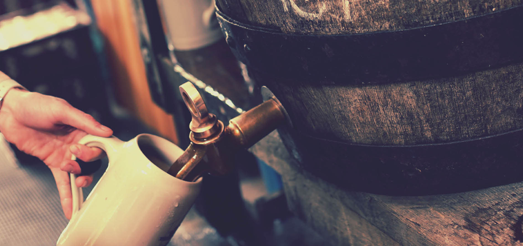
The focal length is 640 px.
spatial distance the mug handle at x=103, y=145 to the tap lever ring at x=199, y=114 (cm): 12.8
the mug handle at x=103, y=145 z-depth (cm): 70.0
the tap lever ring at x=199, y=114 camera depth (cm): 64.3
length (the tap lever ring at x=199, y=114) (cm): 6.1
